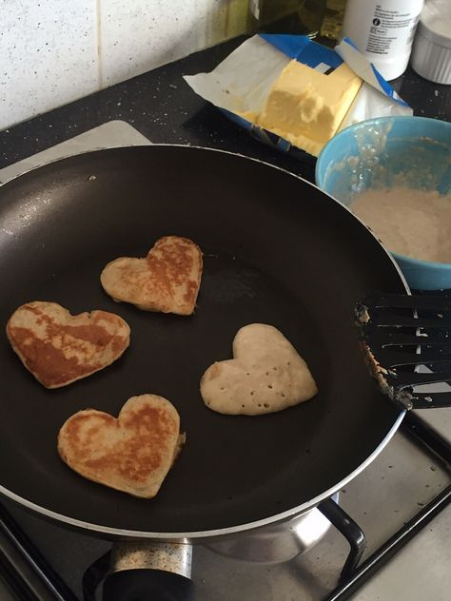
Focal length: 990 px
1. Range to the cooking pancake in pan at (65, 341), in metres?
Approx. 0.657 metres.
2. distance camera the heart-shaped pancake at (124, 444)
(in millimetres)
Approx. 612 millimetres.
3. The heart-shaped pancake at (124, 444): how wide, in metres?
Approx. 0.079 metres.
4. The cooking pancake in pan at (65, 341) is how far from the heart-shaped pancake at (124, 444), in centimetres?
Approx. 8.8 centimetres.
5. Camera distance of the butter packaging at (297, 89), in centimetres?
Approx. 81.7 centimetres.
